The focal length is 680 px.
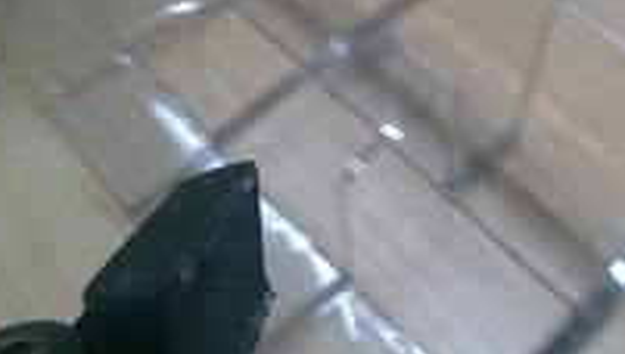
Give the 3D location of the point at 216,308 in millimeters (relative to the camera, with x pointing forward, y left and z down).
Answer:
(82, 11, 16)

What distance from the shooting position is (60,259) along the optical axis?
11.03 inches

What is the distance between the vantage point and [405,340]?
9.73 inches

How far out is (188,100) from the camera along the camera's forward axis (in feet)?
1.034

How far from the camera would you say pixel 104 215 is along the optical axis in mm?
289

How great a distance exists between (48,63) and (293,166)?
0.430 feet

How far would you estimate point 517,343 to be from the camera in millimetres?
242

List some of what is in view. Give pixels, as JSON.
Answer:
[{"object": "clear acrylic divided organizer", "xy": [412, 135]}]

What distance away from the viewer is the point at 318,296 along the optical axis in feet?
0.852

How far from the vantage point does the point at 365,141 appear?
295mm

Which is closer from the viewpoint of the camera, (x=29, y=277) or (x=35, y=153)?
(x=29, y=277)

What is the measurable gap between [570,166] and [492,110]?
0.043 meters

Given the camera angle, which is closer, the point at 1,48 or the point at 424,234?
the point at 424,234

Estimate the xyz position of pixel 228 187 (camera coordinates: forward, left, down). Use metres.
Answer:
(0.093, 0.011, 0.001)

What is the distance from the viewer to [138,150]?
303 mm

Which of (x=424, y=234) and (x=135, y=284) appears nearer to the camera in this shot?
(x=135, y=284)

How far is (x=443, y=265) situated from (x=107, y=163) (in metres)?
0.148

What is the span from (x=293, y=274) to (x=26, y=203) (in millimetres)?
116
